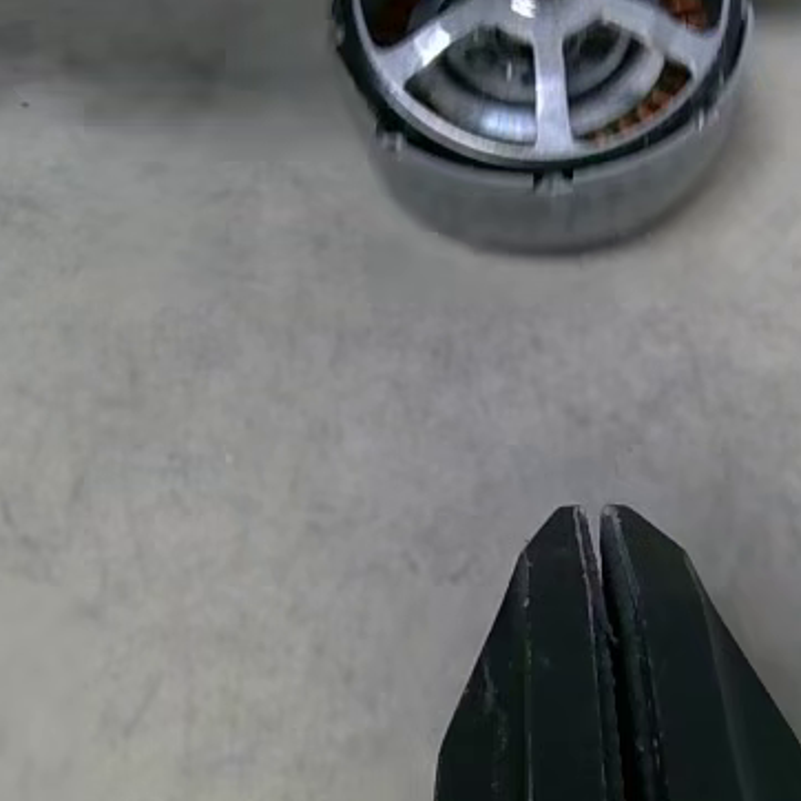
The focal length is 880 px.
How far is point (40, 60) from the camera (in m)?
0.175
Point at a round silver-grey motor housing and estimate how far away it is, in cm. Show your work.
Pixel: (545, 32)
Edge pixels: (346, 65), (744, 65)
Size in the image = 744 - 346 = 398 px
Real size ~ 6.6 cm
Depth = focal length * real size / size in the image = 880 * 6.6 / 398 = 14.6 cm
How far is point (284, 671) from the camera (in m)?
0.122
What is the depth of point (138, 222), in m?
0.160
